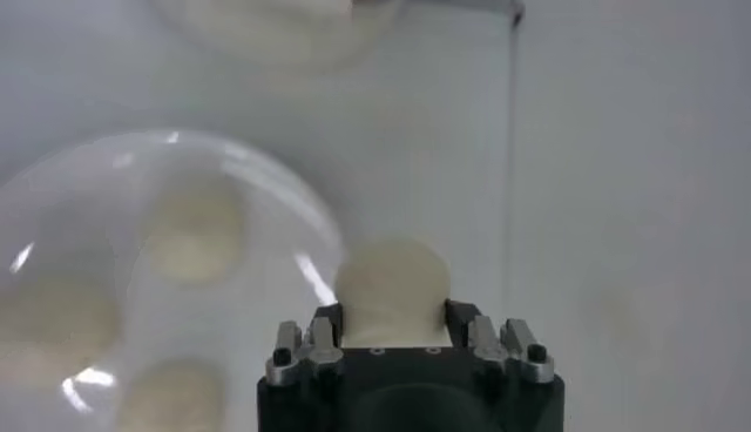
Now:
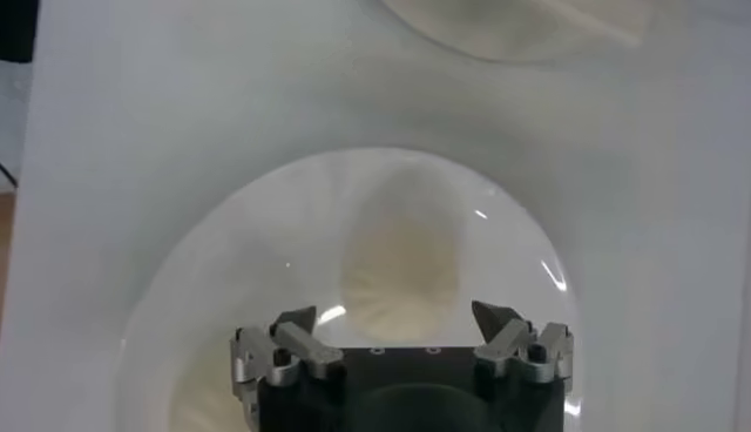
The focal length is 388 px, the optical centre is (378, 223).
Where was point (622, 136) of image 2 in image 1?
[409, 97]
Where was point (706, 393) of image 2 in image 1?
[498, 304]
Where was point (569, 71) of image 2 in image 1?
[357, 43]
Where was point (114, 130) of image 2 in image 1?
out of view
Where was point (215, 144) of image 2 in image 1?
[19, 98]
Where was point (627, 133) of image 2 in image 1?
[413, 94]
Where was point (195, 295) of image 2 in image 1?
[5, 225]
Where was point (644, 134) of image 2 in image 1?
[429, 95]
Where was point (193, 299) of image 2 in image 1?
[3, 230]
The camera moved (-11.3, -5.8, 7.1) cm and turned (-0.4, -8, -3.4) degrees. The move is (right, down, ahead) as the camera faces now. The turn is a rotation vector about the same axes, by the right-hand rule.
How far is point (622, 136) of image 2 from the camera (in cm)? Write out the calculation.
Same point in image 1: (409, 97)
Lens distortion: small
Corrected for the turn = (409, 97) rotated by (0.4, 8, 3.4) degrees = (472, 95)
Disparity in x = 472 − 622 = -150 px
Pixels from centre = 472 − 378 = 94 px
Depth = (focal length × move right − pixels from centre × move ahead) ÷ disparity = (388 × (-11.3) − 94 × 7.1) ÷ (-150) = (-4384.4 − 667.4) ÷ (-150) = -5051.8 ÷ (-150) = 33.7 cm
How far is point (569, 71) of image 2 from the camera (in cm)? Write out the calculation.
Same point in image 1: (357, 43)
Lens distortion: small
Corrected for the turn = (357, 43) rotated by (0.4, 8, 3.4) degrees = (422, 40)
Disparity in x = 422 − 569 = -147 px
Pixels from centre = 422 − 378 = 44 px
Depth = (focal length × move right − pixels from centre × move ahead) ÷ disparity = (388 × (-11.3) − 44 × 7.1) ÷ (-147) = (-4384.4 − 312.4) ÷ (-147) = -4696.8 ÷ (-147) = 32.0 cm
